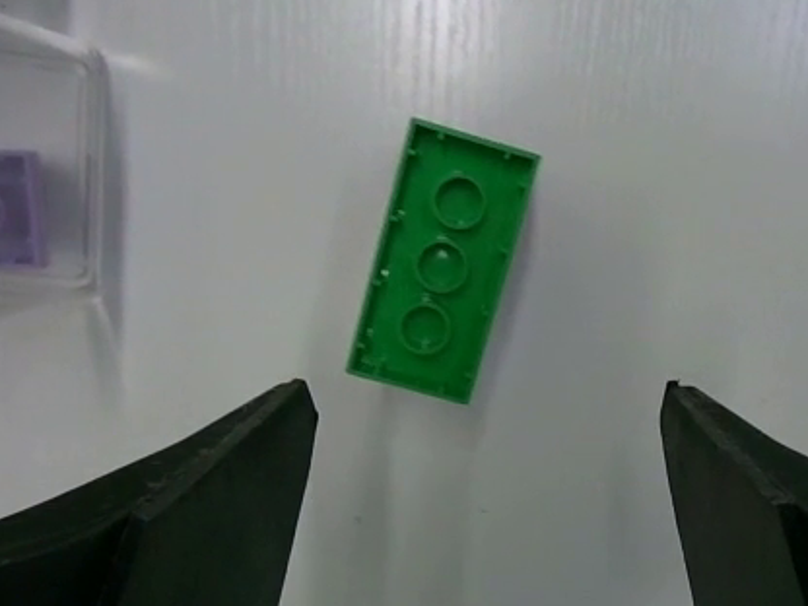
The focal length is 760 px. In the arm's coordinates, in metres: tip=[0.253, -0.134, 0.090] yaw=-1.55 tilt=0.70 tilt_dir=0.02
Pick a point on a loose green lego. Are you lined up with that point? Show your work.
Loose green lego: pixel (445, 257)
Going straight down, the gripper lands at: (492, 358)
Offset right in the image ≈ -0.011 m
Offset up in the image ≈ 0.024 m
Image right, in the arm's axes = (cos(yaw), sin(yaw)) = (cos(-1.55), sin(-1.55)) = (0.021, -1.000)
Image up, in the arm's axes = (-sin(yaw), cos(yaw)) = (1.000, 0.021)
Move = offset right × image right + offset up × image up = -0.011 × (0.021, -1.000) + 0.024 × (1.000, 0.021) = (0.024, 0.012) m
Goal = tip + move = (0.253, -0.134) + (0.024, 0.012) = (0.277, -0.122) m
Distance to move = √(0.024² + 0.012²) = 0.027 m
Lined up (within 0.02 m)? 0.027 ≥ 0.02, so no
